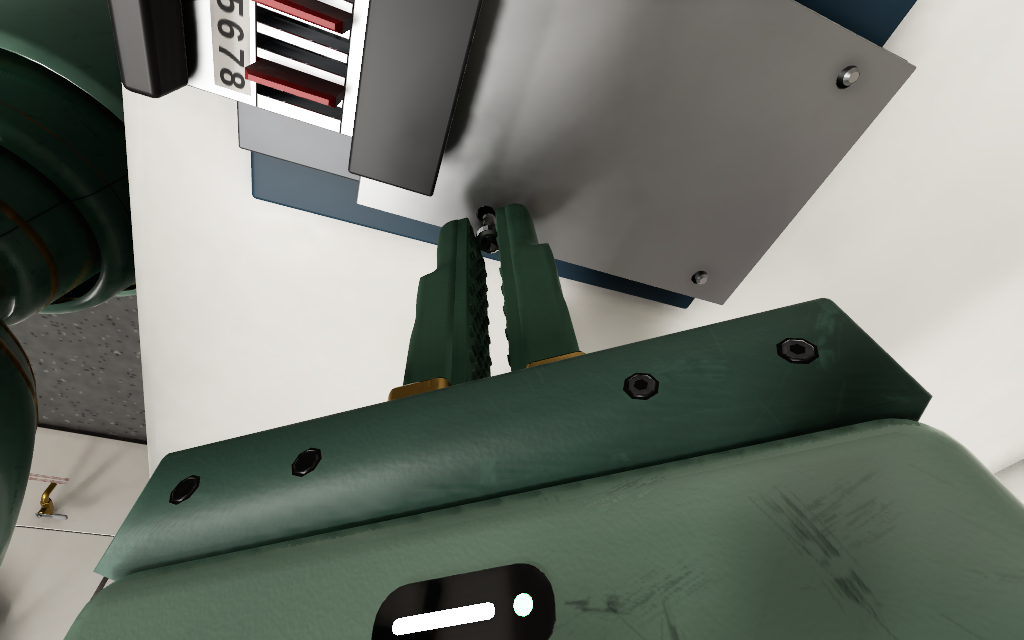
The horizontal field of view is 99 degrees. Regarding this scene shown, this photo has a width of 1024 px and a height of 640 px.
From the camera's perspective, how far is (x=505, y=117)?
139 mm

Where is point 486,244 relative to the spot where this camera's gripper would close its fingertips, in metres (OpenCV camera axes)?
(-0.001, 0.003, -0.003)

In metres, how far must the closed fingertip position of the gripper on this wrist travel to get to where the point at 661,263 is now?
0.075

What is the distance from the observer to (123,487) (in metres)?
1.459

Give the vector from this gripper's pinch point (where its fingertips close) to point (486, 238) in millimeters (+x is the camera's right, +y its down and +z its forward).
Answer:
(-1, 1, -4)

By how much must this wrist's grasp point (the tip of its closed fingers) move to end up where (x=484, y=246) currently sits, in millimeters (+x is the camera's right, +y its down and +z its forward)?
(-2, 4, -4)

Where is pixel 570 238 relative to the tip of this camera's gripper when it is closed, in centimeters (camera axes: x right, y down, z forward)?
(3.0, -0.3, 1.9)

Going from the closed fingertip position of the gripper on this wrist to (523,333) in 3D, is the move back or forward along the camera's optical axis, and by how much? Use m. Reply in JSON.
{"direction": "back", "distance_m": 0.057}

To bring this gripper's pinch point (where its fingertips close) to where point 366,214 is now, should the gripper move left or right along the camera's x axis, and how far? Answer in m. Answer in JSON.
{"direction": "left", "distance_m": 0.055}

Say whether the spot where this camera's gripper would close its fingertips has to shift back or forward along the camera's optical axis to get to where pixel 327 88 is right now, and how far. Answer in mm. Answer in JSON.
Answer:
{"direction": "back", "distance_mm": 20}

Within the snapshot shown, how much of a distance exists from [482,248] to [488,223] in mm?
11

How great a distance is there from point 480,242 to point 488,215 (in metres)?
0.016

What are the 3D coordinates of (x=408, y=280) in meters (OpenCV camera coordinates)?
(-0.052, -0.020, 0.220)

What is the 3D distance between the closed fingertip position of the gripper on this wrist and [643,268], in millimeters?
69

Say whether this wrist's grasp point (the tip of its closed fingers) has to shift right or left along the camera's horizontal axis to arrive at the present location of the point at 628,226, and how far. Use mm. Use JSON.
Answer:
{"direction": "right", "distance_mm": 52}

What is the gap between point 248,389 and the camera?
26.2 cm

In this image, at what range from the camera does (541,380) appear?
6.5 cm

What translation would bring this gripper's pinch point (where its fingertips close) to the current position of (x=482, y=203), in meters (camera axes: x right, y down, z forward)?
(-0.003, -0.014, 0.007)

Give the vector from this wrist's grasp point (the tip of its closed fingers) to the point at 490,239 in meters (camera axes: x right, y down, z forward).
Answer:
(0.000, 0.001, -0.002)
